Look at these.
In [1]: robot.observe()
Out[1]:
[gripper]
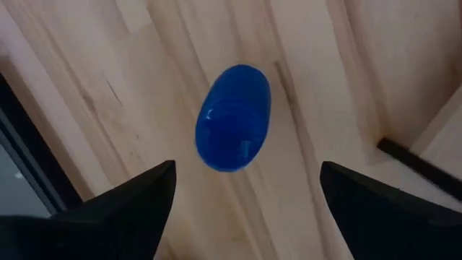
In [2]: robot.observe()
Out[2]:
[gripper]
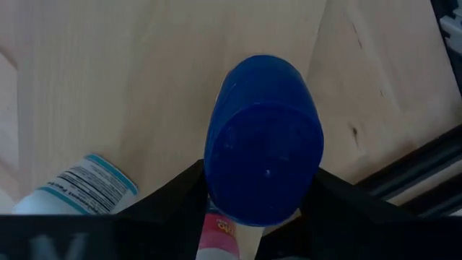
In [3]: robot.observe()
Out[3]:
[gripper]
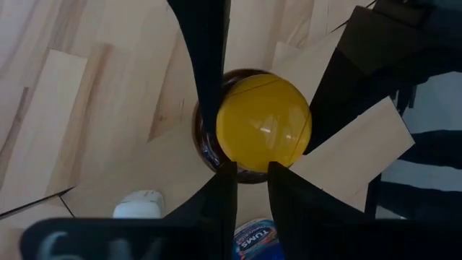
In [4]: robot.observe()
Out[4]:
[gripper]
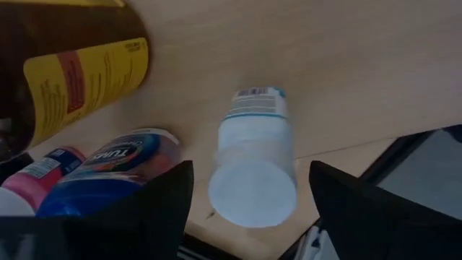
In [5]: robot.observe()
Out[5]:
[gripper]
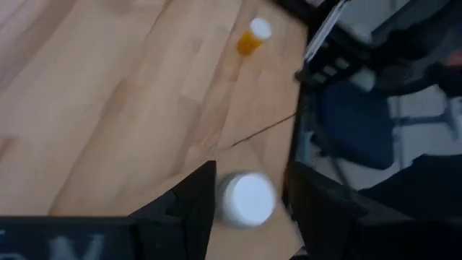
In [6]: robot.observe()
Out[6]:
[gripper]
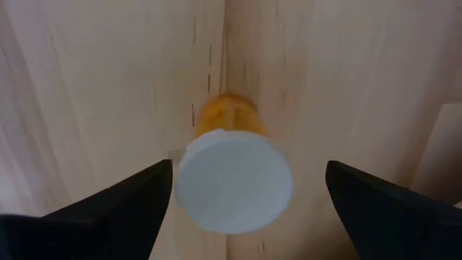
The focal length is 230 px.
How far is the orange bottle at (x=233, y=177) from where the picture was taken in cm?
8
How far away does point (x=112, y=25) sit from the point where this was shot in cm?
12
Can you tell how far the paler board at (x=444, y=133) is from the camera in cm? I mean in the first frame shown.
17
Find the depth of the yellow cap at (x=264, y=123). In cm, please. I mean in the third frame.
10
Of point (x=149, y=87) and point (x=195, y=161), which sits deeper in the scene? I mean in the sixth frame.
point (x=149, y=87)
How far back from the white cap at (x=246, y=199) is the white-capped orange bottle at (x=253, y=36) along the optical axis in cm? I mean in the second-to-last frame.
22
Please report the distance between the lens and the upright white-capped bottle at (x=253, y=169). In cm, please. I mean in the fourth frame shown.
9
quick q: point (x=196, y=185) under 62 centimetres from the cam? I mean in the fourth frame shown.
yes
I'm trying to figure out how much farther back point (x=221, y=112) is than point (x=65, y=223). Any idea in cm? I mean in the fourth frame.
14
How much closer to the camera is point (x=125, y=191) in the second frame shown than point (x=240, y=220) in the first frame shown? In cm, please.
8
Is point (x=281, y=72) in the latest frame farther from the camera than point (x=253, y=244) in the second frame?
no
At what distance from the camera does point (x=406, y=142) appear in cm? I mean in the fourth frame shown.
21
